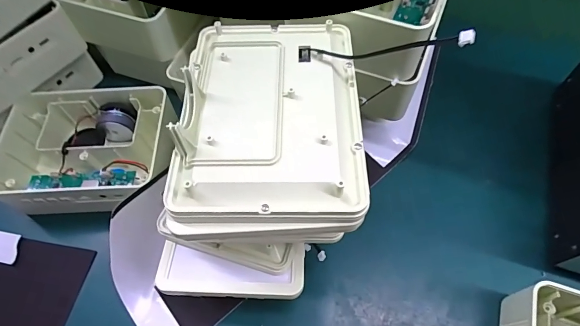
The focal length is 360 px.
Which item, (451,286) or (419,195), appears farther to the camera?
(419,195)

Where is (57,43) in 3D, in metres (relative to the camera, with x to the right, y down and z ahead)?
(-0.213, -0.110, 0.327)

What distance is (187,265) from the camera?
24.8 cm

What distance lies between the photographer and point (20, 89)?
12.78 inches

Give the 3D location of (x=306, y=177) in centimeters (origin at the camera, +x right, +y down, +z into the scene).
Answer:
(0.8, 0.7, 17.1)

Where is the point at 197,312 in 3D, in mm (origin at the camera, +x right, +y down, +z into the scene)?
(-71, 115, 274)

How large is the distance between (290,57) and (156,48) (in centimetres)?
17.3

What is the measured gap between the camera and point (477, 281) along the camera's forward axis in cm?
28.2

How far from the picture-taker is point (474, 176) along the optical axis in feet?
1.052

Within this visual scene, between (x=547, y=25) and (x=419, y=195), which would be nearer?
(x=419, y=195)

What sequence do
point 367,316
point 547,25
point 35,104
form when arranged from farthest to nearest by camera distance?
point 547,25
point 35,104
point 367,316

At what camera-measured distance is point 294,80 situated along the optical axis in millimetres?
203

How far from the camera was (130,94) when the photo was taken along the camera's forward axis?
33.5 cm

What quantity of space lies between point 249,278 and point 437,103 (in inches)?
10.21

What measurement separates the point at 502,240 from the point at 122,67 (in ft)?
1.504

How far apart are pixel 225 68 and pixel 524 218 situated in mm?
270

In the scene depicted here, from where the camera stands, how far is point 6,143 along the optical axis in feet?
1.036

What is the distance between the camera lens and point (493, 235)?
0.296 metres

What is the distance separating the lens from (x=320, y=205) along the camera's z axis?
0.552ft

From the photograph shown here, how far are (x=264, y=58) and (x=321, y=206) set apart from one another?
0.102m

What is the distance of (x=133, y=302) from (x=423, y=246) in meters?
0.235

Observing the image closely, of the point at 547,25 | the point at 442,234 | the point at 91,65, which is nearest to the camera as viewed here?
the point at 442,234

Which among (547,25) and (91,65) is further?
(547,25)
